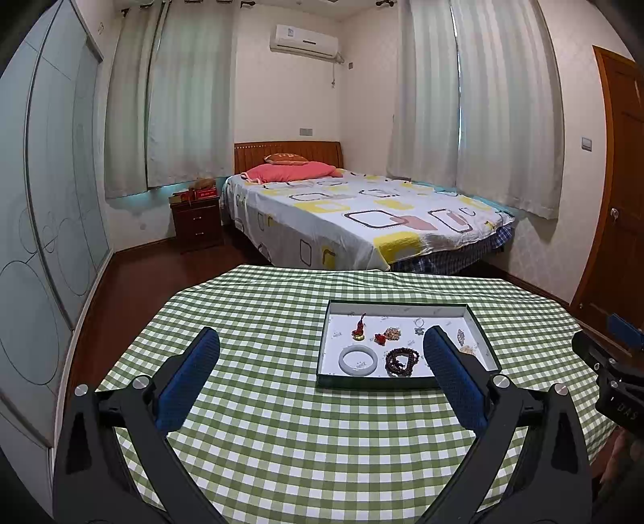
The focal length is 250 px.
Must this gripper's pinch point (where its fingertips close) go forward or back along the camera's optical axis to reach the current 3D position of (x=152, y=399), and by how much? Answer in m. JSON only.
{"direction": "back", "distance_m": 0.071}

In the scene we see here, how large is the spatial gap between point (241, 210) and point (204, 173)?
0.743 meters

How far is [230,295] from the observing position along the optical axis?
60.7 cm

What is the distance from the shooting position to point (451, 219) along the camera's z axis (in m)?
1.174

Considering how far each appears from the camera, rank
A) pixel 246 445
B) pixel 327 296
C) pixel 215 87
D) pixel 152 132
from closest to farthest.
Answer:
1. pixel 246 445
2. pixel 327 296
3. pixel 152 132
4. pixel 215 87

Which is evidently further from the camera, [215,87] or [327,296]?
[215,87]

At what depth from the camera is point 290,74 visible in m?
2.268

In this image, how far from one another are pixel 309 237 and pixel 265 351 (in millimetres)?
678

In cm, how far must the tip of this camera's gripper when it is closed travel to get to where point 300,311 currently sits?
43.6

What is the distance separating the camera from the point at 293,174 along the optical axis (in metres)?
2.187

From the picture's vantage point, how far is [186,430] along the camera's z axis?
263mm

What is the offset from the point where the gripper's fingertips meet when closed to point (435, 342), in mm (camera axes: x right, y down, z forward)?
(51, 2, -31)

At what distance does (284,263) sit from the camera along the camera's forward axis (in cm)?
133.4

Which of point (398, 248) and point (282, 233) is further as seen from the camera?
point (282, 233)

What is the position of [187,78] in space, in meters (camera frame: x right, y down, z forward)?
(-1.293, -1.733, 1.634)

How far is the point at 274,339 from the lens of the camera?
18.41 inches

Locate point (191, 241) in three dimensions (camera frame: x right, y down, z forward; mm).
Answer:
(-1197, -172, 2044)

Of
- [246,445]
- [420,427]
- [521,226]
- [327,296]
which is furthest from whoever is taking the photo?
[521,226]

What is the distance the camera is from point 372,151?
2.561m

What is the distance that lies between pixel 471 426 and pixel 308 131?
3.102 m

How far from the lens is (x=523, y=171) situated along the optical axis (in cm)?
123.1

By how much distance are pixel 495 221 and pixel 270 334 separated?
152.8 cm

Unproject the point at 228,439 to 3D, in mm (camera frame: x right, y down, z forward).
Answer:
(-133, 253, 265)

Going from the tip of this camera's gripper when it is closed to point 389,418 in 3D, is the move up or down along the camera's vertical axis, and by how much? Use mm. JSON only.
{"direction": "down", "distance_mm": 201}

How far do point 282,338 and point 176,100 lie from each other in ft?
7.940

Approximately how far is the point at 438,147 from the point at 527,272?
4.081ft

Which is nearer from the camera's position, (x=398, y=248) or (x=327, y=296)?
(x=327, y=296)
